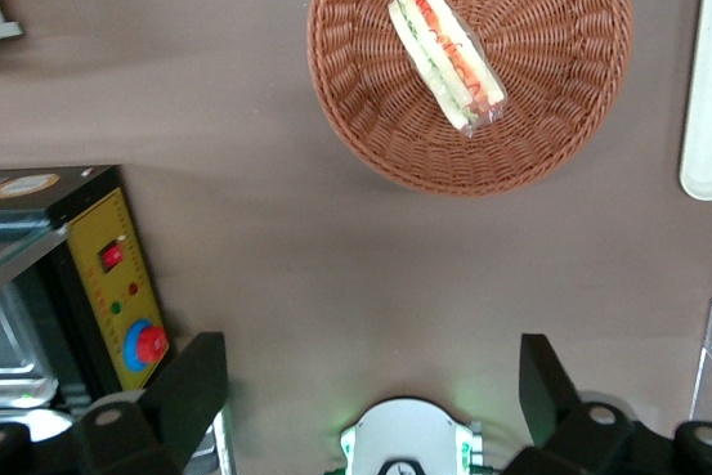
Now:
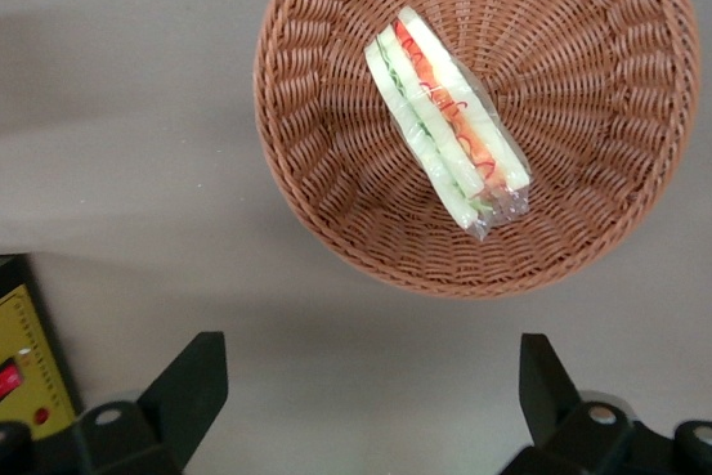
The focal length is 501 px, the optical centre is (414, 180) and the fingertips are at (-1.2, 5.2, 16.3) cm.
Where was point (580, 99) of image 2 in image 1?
[548, 47]
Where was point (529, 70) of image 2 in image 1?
[510, 23]
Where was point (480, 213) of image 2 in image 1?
[470, 119]
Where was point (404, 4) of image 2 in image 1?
out of view
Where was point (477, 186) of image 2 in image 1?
[467, 99]
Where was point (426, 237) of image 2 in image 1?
[430, 152]
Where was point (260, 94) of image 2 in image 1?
[312, 37]
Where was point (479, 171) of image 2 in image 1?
[469, 90]
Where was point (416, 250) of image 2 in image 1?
[422, 161]
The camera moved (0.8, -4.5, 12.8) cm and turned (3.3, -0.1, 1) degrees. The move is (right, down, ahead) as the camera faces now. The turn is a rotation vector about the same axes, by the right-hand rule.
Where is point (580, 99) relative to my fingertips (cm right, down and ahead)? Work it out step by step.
Match in image 1: (548, 47)
Lens distortion: small
Corrected for the turn = (548, 47) rotated by (-3.3, 0.1, -1) degrees = (545, 75)
Disparity in x = 545 - 580 = -35 px
Pixels from centre = 545 - 414 = 131 px
Depth = (focal length * move right - pixels from centre * move ahead) / disparity = (501 * 0.8 - 131 * 12.8) / (-35) = (400.8 - 1676.8) / (-35) = -1276 / (-35) = 36.5 cm
Right of the camera = (x - centre x) * depth / focal length = (580 - 414) * 36.5 / 501 = 12.1 cm
Down from the camera = (y - centre y) * depth / focal length = (99 - 180) * 36.5 / 501 = -5.9 cm
Offset = (right, down, depth) - fingertips = (12.1, -5.9, 36.5) - (-1.2, 5.2, 16.3) = (13.3, -11.1, 20.2) cm
Is that point where the fingertips would close? no
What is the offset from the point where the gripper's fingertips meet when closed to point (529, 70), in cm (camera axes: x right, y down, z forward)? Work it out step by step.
Match in image 1: (510, 23)
Lens distortion: small
Corrected for the turn = (510, 23) rotated by (-3.3, 0.1, -1) degrees = (507, 52)
Disparity in x = 507 - 529 = -22 px
Pixels from centre = 507 - 414 = 93 px
Depth = (focal length * move right - pixels from centre * move ahead) / disparity = (501 * 0.8 - 93 * 12.8) / (-22) = (400.8 - 1190.4) / (-22) = -789.6 / (-22) = 35.9 cm
Right of the camera = (x - centre x) * depth / focal length = (529 - 414) * 35.9 / 501 = 8.2 cm
Down from the camera = (y - centre y) * depth / focal length = (70 - 180) * 35.9 / 501 = -7.9 cm
Offset = (right, down, depth) - fingertips = (8.2, -7.9, 35.9) - (-1.2, 5.2, 16.3) = (9.4, -13.1, 19.6) cm
Is that point where the fingertips would close? no
